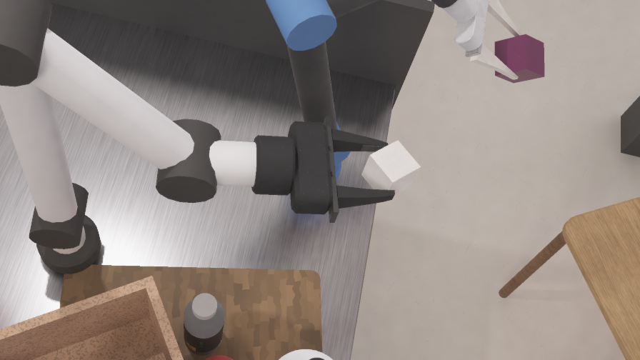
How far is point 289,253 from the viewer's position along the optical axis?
1148mm

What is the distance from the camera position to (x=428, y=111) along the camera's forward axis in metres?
2.456

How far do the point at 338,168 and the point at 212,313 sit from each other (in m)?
0.337

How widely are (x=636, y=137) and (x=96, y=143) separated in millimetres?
1791

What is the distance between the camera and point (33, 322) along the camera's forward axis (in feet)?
3.051

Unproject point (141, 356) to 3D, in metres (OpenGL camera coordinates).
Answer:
(-0.238, -0.236, -1.046)

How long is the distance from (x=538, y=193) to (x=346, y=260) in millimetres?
1374

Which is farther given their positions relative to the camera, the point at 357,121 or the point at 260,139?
the point at 357,121

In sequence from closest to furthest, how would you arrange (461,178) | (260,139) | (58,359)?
(260,139), (58,359), (461,178)

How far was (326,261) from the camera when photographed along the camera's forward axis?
115.0 cm

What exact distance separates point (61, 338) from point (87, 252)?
0.124 metres

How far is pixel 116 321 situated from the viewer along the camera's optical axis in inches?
40.66

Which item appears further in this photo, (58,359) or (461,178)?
(461,178)

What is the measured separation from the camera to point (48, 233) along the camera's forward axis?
97.3 centimetres

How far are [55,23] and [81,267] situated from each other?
0.434 meters

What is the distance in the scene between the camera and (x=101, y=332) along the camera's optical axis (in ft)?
3.429

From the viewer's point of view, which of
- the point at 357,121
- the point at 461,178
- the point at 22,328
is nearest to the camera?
the point at 22,328

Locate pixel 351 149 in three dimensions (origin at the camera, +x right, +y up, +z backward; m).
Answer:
(0.036, 0.035, -0.897)

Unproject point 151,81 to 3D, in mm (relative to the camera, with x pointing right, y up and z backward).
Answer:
(-268, 158, -1247)

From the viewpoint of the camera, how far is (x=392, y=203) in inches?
90.05

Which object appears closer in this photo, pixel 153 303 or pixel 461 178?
pixel 153 303

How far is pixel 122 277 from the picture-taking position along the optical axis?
3.590 feet

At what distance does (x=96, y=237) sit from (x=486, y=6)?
62.5cm
